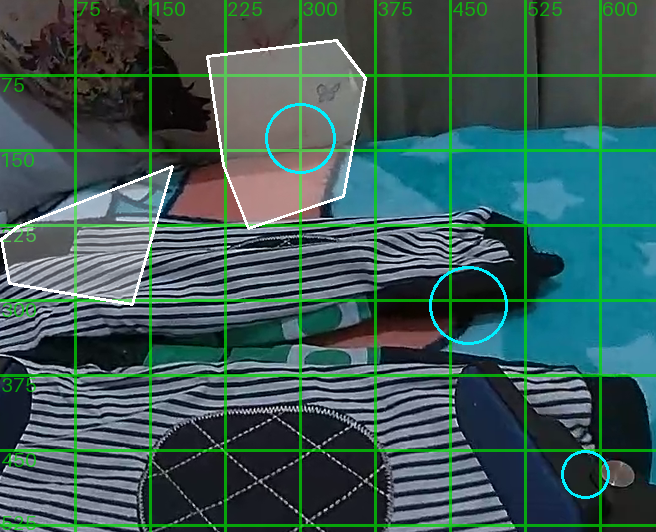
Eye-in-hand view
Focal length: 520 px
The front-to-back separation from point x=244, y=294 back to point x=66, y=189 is 5.9 inches.
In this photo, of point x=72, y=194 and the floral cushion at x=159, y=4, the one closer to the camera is the floral cushion at x=159, y=4.
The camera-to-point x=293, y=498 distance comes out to 7.9 inches.
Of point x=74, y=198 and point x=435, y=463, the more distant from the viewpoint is point x=74, y=198.
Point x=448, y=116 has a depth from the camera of 18.1 inches.
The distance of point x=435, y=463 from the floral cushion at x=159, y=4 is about 12.6 inches.
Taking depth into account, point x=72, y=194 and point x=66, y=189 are 0.3 inches apart.
